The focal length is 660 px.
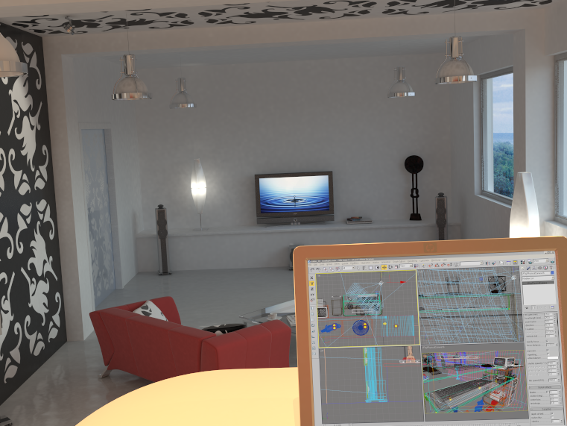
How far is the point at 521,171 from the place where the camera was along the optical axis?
24.8 feet

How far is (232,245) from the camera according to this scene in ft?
37.1

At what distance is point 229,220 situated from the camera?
11850 mm

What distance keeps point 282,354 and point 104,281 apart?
462cm

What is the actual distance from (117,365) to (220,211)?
5.77 m

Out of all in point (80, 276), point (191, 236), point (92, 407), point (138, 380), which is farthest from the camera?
point (191, 236)

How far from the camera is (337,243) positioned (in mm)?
11279

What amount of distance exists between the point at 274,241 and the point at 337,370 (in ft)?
33.4

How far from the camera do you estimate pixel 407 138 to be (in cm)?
1163

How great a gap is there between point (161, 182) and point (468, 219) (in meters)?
5.30

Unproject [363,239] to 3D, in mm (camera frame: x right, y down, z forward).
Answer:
(1360, 453, 11261)

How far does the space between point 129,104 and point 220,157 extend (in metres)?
1.82

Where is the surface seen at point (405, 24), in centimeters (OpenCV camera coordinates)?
(133, -204, 720)

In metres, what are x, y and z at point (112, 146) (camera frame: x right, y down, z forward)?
(-2.60, -1.01, 9.92)

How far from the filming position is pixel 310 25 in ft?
23.7

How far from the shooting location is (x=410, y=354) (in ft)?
3.64

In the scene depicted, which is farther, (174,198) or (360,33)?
(174,198)

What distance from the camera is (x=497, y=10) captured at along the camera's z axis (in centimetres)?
714

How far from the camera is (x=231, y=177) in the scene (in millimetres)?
11751

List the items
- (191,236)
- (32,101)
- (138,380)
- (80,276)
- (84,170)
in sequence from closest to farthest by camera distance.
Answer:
(138,380), (32,101), (80,276), (84,170), (191,236)

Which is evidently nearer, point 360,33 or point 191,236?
point 360,33

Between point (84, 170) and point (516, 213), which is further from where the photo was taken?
point (84, 170)

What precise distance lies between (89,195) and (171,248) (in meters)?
2.56
